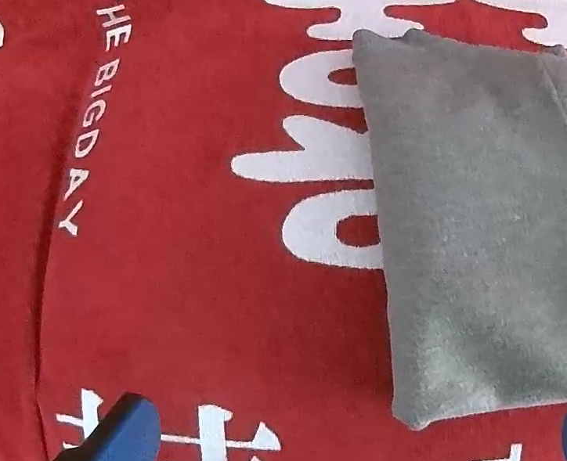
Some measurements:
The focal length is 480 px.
Prompt: Measure how far the surface at 318,262 and the red sofa seat near 198,273 are from each other.
[a] 8.8 centimetres
[b] 5.7 centimetres
Response: a

Prompt: How far away from the viewer does the red sofa seat near 198,273 sit?
[a] 72.2 centimetres
[b] 34.6 centimetres
[c] 16.6 centimetres
Response: b

Prompt: From the camera's point of view, which is nearer: the grey garment near 519,234 or the surface at 514,60?
[a] the surface at 514,60
[b] the grey garment near 519,234
Response: b

